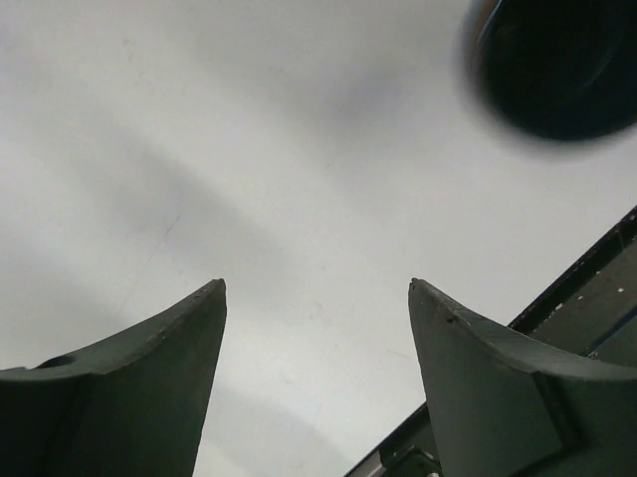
(1) Depth-wise, which is further back, the point at (597, 122) or the point at (316, 453)?
A) the point at (316, 453)
B) the point at (597, 122)
Solution: A) the point at (316, 453)
(2) What is the direct line distance between the point at (597, 122) and the point at (186, 286)?
A) 22.5 in
B) 15.6 in
C) 7.5 in
D) 10.8 in
Solution: B) 15.6 in
(3) what depth is the point at (592, 31) at
A) 49.9 in
B) 24.4 in
C) 101.9 in
D) 12.0 in
Solution: D) 12.0 in
